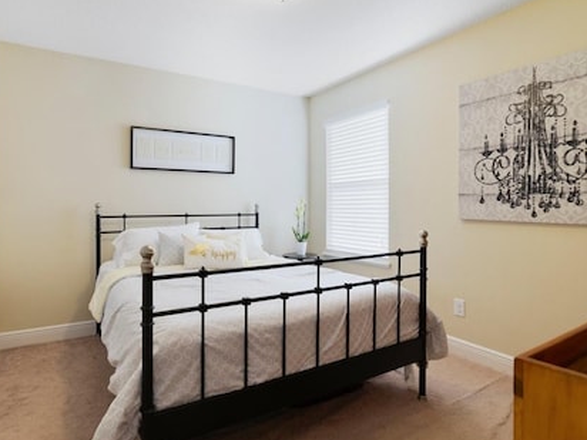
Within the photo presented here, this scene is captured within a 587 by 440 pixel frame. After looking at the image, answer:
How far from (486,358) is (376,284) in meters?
1.27

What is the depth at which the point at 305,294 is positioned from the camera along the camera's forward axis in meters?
1.97

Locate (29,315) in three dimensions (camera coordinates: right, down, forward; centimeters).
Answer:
(-220, 79, 315)

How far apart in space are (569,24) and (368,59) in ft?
4.92

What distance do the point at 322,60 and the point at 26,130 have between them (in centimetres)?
258

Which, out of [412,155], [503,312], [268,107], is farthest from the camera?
[268,107]

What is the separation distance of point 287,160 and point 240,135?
0.65 m

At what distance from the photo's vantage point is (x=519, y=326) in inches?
104

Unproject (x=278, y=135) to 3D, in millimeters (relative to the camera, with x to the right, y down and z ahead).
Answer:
(-180, -974, 4463)

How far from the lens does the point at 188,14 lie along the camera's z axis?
8.69 ft

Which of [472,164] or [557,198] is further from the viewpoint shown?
[472,164]

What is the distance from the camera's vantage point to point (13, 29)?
282 cm

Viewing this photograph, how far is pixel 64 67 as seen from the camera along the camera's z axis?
3.25 meters

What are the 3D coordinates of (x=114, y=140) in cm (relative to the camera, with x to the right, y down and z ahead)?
(-163, -73, 346)

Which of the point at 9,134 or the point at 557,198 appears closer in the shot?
the point at 557,198

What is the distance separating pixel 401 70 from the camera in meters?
3.44

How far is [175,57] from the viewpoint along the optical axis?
11.1 ft

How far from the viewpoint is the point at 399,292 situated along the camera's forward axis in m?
2.26

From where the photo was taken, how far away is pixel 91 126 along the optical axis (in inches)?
132

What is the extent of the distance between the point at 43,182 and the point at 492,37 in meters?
3.65

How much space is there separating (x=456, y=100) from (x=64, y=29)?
9.84ft

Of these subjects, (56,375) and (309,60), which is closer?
(56,375)

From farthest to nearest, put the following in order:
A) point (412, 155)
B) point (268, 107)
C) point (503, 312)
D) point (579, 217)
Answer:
point (268, 107), point (412, 155), point (503, 312), point (579, 217)
